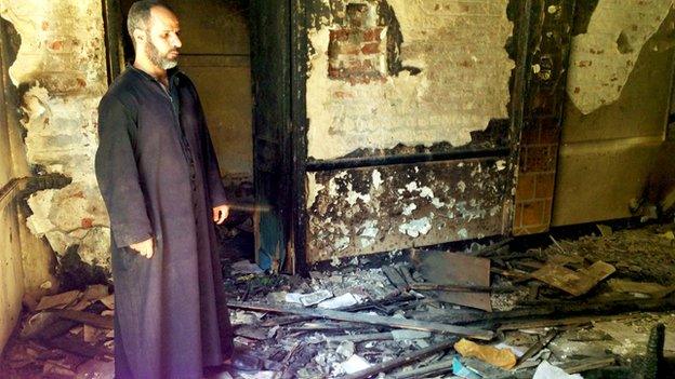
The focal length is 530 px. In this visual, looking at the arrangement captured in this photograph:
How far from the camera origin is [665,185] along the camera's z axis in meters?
5.70

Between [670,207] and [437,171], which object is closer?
[437,171]

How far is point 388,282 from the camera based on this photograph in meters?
4.33

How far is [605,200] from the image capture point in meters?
5.42

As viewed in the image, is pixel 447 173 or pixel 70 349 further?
pixel 447 173

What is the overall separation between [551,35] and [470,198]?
161 centimetres

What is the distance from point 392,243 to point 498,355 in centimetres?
155

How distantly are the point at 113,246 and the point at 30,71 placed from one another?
1.60m

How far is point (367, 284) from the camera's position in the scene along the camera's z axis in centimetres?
429

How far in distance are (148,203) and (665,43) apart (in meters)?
5.19

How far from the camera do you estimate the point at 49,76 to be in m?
3.48

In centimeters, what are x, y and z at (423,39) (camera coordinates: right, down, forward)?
(69, -121, 427)

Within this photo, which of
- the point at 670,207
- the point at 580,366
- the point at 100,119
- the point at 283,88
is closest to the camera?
the point at 100,119

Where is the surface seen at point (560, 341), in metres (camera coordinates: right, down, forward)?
(1.47, 1.01, 3.49)

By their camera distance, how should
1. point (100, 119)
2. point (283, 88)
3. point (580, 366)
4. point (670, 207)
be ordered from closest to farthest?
point (100, 119), point (580, 366), point (283, 88), point (670, 207)

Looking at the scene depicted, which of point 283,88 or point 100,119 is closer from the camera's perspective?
point 100,119

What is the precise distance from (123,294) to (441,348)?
75.4 inches

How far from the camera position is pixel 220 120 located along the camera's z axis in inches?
231

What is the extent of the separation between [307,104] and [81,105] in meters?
1.57

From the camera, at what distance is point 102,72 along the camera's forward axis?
3.60 m

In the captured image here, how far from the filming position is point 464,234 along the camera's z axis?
483 cm

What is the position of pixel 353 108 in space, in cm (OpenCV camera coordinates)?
(12, -64, 418)

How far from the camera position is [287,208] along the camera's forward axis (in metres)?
4.20
